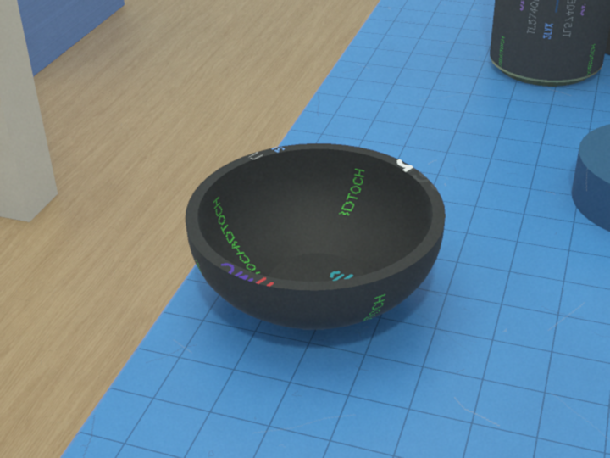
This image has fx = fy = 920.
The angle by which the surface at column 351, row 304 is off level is 83°.
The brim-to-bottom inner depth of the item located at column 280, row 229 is 3 cm.
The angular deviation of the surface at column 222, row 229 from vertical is 29°.
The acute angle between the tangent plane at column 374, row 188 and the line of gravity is 17°.
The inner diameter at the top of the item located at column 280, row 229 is 7 cm.
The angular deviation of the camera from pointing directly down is 55°.
